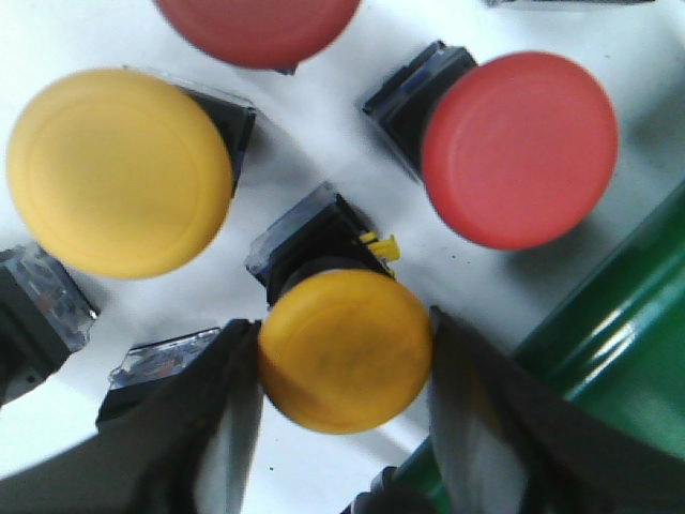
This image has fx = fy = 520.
Question: If you sort the yellow button @ (x=120, y=174) and the red button @ (x=519, y=155) by x ascending, which is at index 0, the yellow button @ (x=120, y=174) or the red button @ (x=519, y=155)?
(a) the yellow button (b) the red button
Answer: (a) the yellow button

Question: With col = 1 - int(2 * x / width), which index would the red button @ (x=519, y=155) get, column 1 or column 0?
(a) column 1 (b) column 0
Answer: (b) column 0

Question: Is the yellow button @ (x=120, y=174) closer to the image's left edge than to its right edge?
(a) yes (b) no
Answer: (a) yes

